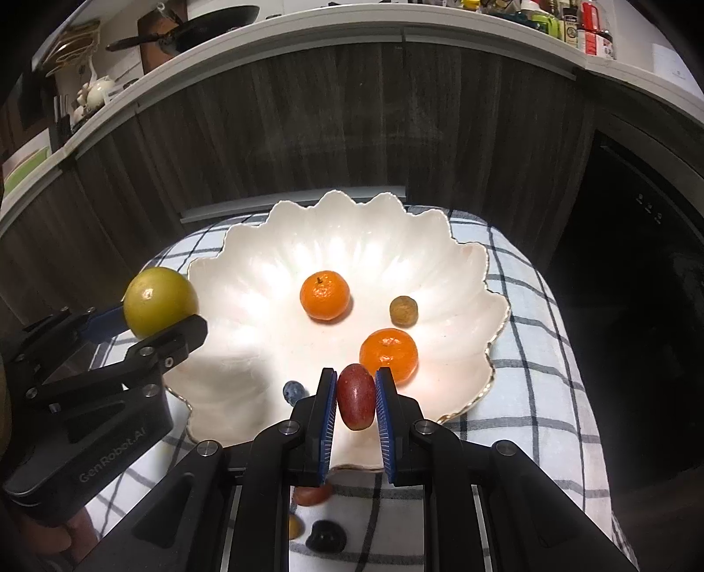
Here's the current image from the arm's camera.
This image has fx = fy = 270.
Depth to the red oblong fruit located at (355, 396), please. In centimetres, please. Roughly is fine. Approx. 11 cm.
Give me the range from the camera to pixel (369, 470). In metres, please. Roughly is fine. Approx. 0.12 m.
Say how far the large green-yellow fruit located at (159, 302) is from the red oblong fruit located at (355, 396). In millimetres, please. Approx. 112 mm.
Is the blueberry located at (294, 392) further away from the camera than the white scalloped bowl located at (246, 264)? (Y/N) N.
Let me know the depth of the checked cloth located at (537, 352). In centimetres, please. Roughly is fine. Approx. 21 cm.
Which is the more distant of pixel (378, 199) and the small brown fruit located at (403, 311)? Pixel (378, 199).
